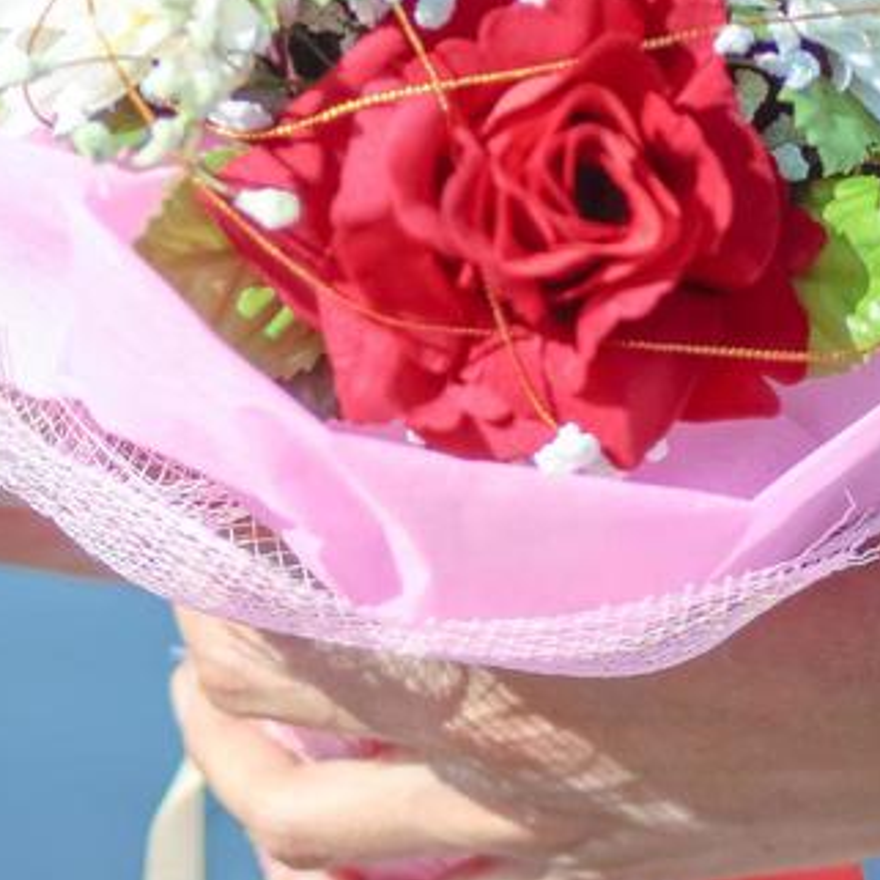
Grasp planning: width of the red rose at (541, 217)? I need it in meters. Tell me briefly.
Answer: A gripper closing on the red rose at (541, 217) needs an opening of about 0.090 meters.
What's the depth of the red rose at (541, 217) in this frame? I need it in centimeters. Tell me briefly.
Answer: The red rose at (541, 217) has a depth from the camera of 73.8 centimeters.
